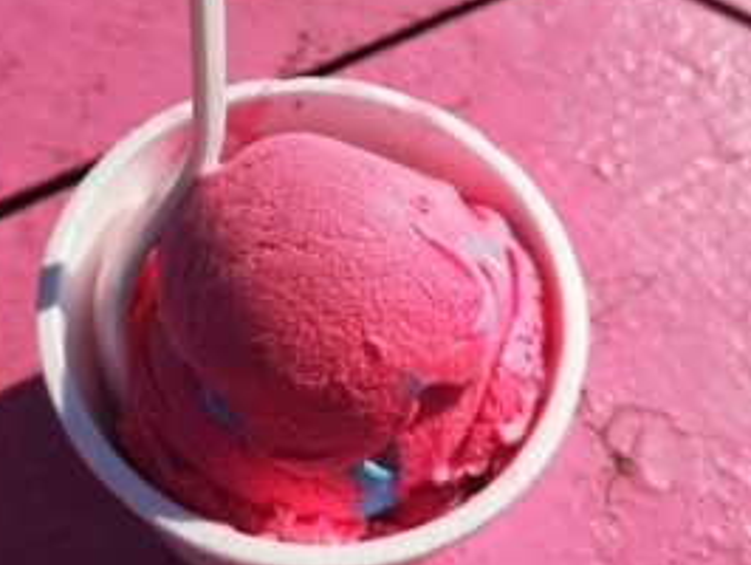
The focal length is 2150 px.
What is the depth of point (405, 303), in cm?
34.9
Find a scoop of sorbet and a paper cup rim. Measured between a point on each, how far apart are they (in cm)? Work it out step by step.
Scoop of sorbet: at (328, 343), depth ≈ 34.5 cm
Paper cup rim: at (303, 552), depth ≈ 34.5 cm
Difference across the image ≈ 3.4 cm
Depth difference = 34.5 - 34.5 = 0.0 cm
Straight-line distance = √(difference across the image² + depth difference²) = √(3.4² + 0.0²) = 3.4 cm
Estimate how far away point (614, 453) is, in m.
0.410
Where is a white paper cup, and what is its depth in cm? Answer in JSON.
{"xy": [388, 139], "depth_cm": 39.8}
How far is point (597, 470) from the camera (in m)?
0.408
